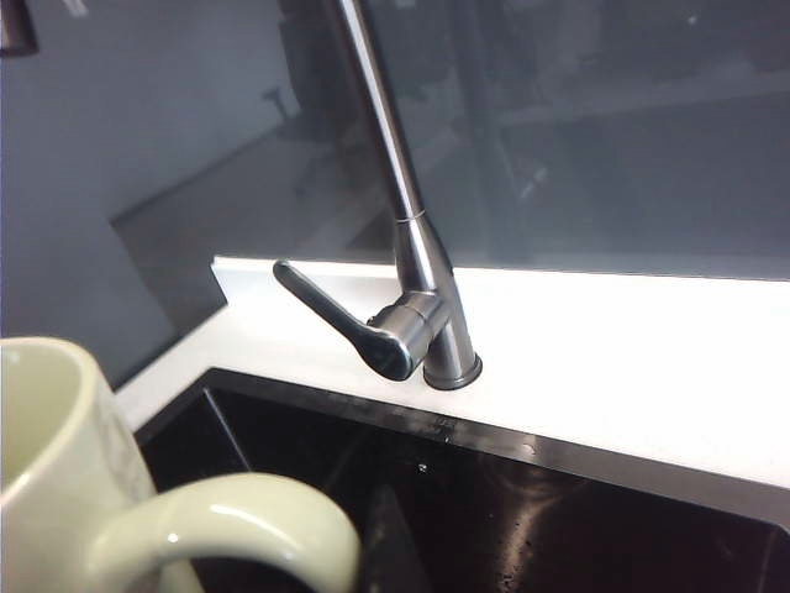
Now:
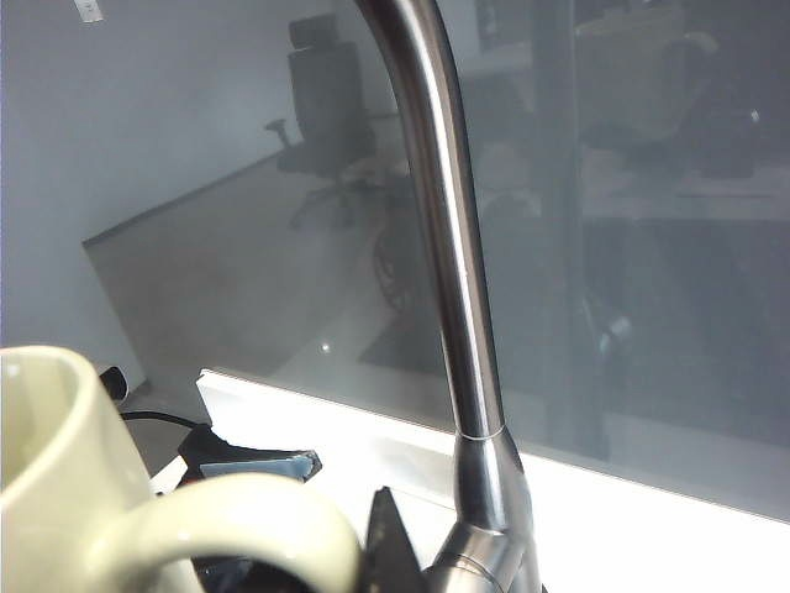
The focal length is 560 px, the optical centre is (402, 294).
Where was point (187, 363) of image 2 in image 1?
[205, 256]
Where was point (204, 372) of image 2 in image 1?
[216, 258]
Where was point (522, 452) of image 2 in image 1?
[464, 269]
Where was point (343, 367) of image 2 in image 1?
[326, 227]
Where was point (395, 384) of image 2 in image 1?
[366, 233]
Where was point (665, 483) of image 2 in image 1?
[564, 267]
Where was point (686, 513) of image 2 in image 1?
[576, 281]
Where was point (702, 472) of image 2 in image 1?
[587, 250]
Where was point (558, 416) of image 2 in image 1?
[484, 230]
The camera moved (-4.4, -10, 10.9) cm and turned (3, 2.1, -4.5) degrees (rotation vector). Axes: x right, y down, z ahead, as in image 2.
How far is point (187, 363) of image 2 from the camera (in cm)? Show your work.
In image 1: (205, 256)
Lens distortion: small
With the camera's turn undone = (205, 256) rotated by (-3, -2.1, 4.5) degrees = (185, 269)
Parallax in y = 269 - 363 = -94 px
Pixels from centre = 269 - 294 = -25 px
Depth = (focal length × move down - pixels from centre × move ahead) / parallax = (560 × (-10) - (-25) × 10.9) / (-94) = (-5600 - (-272.5)) / (-94) = -5327.5 / (-94) = 56.7 cm
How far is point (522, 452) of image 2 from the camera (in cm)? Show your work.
In image 1: (464, 269)
Lens distortion: small
With the camera's turn undone = (464, 269) rotated by (-3, -2.1, 4.5) degrees = (444, 302)
Parallax in y = 302 - 452 = -150 px
Pixels from centre = 302 - 294 = 8 px
Depth = (focal length × move down - pixels from centre × move ahead) / parallax = (560 × (-10) - 8 × 10.9) / (-150) = (-5600 - 87.2) / (-150) = -5687.2 / (-150) = 37.9 cm
